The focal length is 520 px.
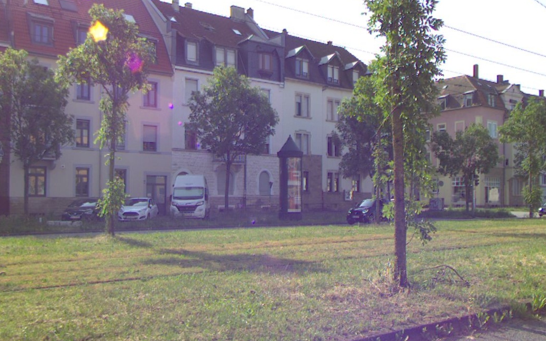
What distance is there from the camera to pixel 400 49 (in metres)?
7.18

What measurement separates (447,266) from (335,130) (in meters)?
43.9

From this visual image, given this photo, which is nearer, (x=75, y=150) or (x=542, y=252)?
(x=542, y=252)

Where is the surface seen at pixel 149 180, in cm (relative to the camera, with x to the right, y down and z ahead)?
(-952, 73, 3950)

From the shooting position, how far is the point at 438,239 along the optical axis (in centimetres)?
1435

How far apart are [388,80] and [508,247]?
6.41m

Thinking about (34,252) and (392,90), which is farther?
(34,252)

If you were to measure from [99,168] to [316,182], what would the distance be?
21427mm

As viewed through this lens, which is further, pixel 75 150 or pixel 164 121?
pixel 164 121

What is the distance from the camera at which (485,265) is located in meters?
9.01

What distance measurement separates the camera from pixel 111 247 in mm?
12016

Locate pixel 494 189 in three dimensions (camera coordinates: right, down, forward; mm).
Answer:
(28850, 2407, 71118)

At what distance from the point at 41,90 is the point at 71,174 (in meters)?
11.5

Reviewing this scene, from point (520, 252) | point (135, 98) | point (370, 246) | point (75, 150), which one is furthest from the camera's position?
point (135, 98)

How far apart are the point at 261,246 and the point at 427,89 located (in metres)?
6.66

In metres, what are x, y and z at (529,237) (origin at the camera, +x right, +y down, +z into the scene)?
(7.01, 1.78, 14.97)

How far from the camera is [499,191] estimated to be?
2796 inches

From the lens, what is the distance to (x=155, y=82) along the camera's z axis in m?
39.9

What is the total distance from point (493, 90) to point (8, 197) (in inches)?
2440

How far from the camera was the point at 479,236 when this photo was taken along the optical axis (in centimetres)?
1567

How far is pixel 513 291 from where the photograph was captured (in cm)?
696

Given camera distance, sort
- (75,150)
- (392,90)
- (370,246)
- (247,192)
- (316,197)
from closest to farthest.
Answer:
(392,90) → (370,246) → (75,150) → (247,192) → (316,197)

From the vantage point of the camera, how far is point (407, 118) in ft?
24.6
